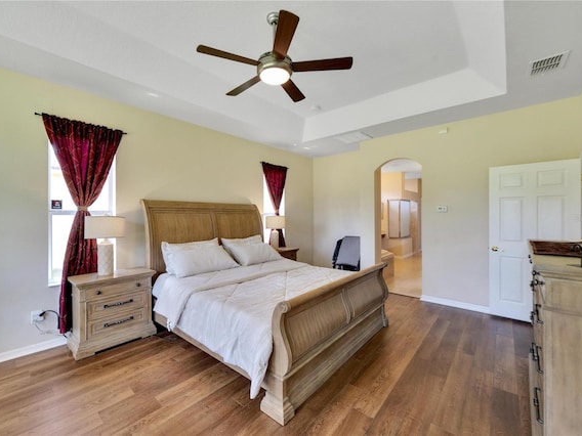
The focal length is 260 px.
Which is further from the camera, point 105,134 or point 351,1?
point 105,134

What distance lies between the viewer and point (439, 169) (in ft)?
13.7

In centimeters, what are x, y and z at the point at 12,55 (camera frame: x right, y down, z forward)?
(-249, -145, 222)

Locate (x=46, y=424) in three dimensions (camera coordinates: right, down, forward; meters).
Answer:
(-1.64, 1.38, 1.68)

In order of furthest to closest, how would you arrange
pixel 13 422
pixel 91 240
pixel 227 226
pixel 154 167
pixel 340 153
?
pixel 340 153 > pixel 227 226 > pixel 154 167 > pixel 91 240 > pixel 13 422

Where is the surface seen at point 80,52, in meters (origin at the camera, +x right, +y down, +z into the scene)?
(-1.96, -1.54, 2.33)

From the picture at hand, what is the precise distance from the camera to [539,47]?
7.59 ft

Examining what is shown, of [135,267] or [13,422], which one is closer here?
[13,422]

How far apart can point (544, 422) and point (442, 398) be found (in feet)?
2.73

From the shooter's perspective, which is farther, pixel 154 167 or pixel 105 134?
pixel 154 167

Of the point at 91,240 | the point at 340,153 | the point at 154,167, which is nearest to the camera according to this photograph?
the point at 91,240

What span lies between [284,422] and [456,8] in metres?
3.49

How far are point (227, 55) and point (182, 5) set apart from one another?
698 mm

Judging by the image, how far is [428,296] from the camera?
14.0 ft

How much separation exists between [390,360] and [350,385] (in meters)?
0.60

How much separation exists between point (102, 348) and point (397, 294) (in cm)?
431

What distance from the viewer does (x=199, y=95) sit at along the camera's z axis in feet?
10.6

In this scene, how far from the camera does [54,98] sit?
2.69 meters

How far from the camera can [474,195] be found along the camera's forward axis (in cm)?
389

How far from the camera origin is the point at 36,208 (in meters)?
2.58

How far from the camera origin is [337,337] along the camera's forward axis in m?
2.29

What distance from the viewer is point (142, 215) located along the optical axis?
336cm

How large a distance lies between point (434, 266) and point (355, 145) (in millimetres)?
2666
